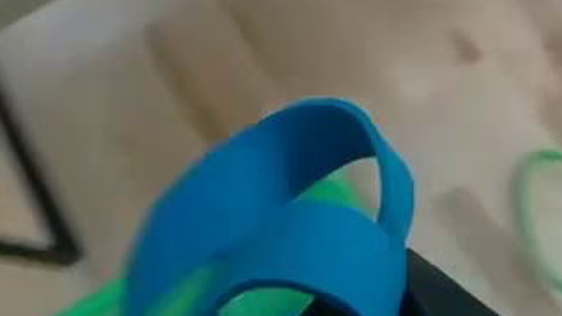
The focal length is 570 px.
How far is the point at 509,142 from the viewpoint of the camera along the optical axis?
249 millimetres

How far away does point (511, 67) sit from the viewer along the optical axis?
26.0 centimetres

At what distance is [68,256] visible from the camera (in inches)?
10.27

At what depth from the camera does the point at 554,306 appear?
22.3cm

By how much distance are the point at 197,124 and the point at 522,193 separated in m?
0.15

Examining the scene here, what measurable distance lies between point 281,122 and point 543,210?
0.16 metres

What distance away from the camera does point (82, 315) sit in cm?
20.0

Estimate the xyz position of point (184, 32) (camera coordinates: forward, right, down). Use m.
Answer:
(0.296, -0.047, -0.062)

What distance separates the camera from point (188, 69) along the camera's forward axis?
289mm

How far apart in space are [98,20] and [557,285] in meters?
0.25

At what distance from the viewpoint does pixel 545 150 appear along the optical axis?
9.64 inches

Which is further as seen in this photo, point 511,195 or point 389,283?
point 511,195

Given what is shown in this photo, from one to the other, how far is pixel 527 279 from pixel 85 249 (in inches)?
7.64

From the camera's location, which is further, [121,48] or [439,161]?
[121,48]

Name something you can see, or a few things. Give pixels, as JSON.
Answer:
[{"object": "blue rubber band", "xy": [264, 258]}]

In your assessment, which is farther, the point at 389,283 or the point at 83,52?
the point at 83,52

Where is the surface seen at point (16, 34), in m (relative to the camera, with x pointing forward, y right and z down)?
(0.314, -0.134, -0.063)

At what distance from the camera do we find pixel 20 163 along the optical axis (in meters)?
0.29
